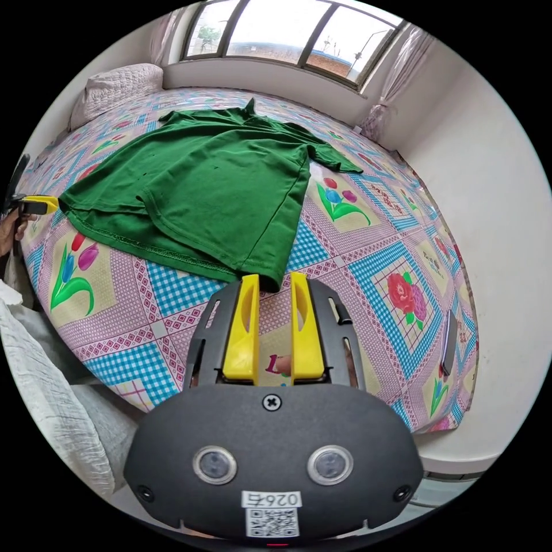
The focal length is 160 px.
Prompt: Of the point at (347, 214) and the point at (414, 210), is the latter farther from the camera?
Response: yes

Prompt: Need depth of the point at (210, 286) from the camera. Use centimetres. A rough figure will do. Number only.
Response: 19

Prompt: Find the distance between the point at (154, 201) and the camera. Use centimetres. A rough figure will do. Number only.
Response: 19

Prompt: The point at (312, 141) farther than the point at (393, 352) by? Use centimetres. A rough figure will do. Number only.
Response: 26

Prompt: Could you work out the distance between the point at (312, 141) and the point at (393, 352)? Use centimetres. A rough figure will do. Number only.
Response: 71

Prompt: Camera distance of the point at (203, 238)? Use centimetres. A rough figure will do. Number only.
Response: 20

